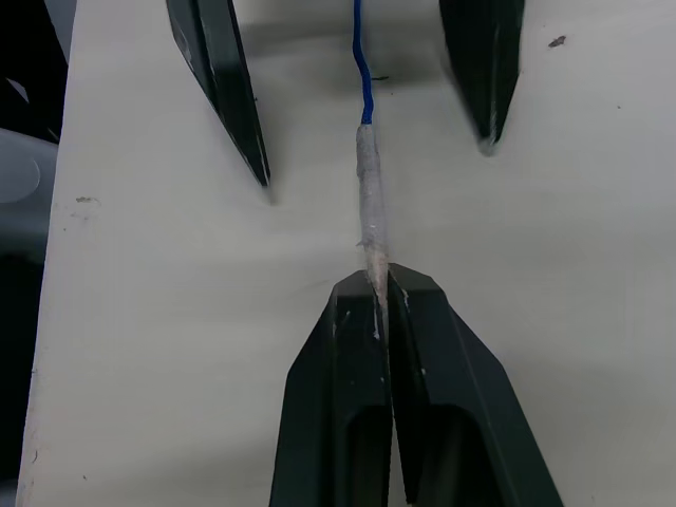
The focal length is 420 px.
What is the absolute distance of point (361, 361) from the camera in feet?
0.207

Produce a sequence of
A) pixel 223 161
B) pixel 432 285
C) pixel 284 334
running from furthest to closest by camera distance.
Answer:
pixel 223 161
pixel 284 334
pixel 432 285

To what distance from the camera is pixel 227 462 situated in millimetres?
91

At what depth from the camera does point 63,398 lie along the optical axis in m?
0.098

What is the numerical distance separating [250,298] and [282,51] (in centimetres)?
8.6

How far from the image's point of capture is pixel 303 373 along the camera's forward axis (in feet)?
0.222

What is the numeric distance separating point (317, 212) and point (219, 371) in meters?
0.048

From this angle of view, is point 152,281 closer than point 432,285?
No

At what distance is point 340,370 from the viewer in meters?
0.062

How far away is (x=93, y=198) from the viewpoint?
0.120 m

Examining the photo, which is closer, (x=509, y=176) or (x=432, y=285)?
(x=432, y=285)

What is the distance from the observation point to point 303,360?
0.070 meters

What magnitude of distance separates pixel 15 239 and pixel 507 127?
1.049 feet

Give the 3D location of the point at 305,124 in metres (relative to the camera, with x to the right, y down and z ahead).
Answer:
(-0.010, -0.038, 0.126)

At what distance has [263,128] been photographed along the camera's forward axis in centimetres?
12.6

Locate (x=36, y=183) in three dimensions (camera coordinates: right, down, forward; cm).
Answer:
(-21.3, -4.7, 28.9)

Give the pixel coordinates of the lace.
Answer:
(365, 85)

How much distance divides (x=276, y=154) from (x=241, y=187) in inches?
0.56
